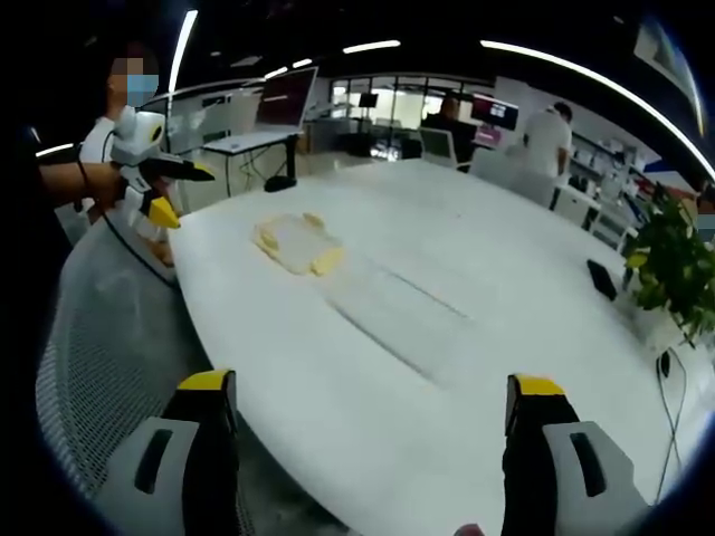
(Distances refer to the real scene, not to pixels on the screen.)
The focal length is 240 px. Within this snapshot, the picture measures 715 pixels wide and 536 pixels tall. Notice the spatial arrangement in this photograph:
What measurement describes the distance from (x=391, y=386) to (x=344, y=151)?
206.49 inches

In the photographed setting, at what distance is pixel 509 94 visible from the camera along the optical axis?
3209 millimetres

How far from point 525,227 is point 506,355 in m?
0.500

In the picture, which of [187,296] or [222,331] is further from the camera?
[187,296]

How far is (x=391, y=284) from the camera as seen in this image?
1.090 feet

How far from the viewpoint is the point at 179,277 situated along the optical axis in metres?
0.302

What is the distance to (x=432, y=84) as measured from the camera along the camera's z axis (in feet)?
12.105

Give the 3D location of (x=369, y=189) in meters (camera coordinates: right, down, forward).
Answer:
(0.008, -0.237, 0.650)

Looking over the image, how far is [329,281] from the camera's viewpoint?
32.6 centimetres

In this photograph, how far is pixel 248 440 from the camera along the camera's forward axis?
157mm

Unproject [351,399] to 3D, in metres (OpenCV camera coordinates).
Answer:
(-0.014, 0.120, 0.199)

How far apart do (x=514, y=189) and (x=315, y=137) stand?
451.6cm

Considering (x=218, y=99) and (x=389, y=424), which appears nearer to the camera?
(x=389, y=424)

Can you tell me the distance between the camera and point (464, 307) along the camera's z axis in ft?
0.998

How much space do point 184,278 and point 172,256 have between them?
10.4 cm

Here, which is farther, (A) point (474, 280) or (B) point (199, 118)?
(B) point (199, 118)

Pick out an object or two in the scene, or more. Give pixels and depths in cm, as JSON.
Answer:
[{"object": "container", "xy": [397, 307], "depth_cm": 29.7}, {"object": "lid", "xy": [295, 243], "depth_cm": 39.2}]

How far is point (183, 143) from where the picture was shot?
3.296 metres
